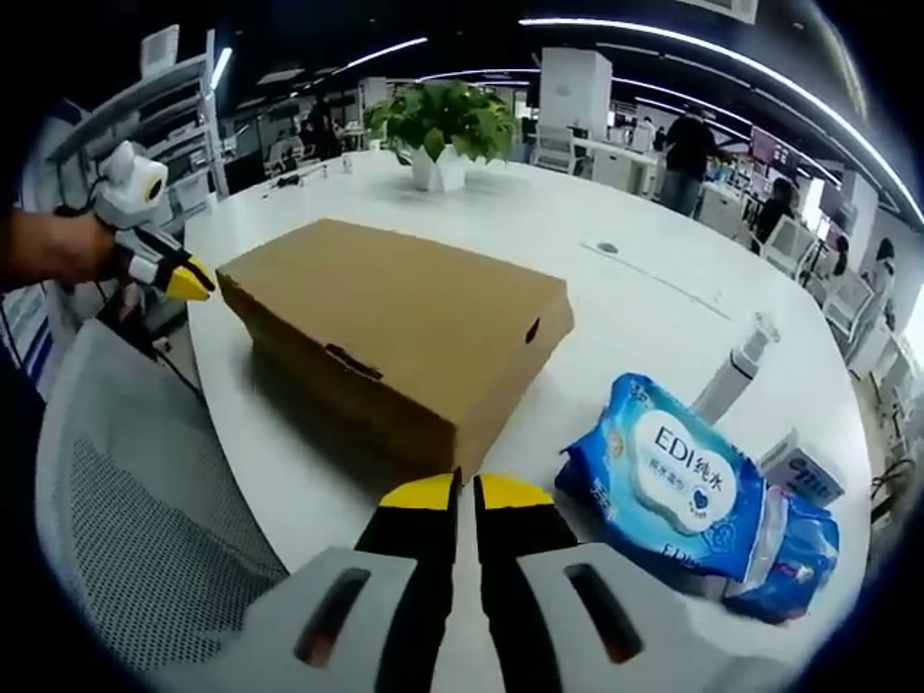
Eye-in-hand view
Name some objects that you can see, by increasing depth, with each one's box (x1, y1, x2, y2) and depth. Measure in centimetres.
blue wet wipes pack: [556, 374, 765, 580]; 15.5 cm
brown cardboard box: [218, 219, 573, 478]; 15.5 cm
green potted plant: [364, 81, 515, 192]; 55.3 cm
white office chair: [531, 124, 578, 175]; 272.3 cm
white office chair: [264, 140, 289, 170]; 409.8 cm

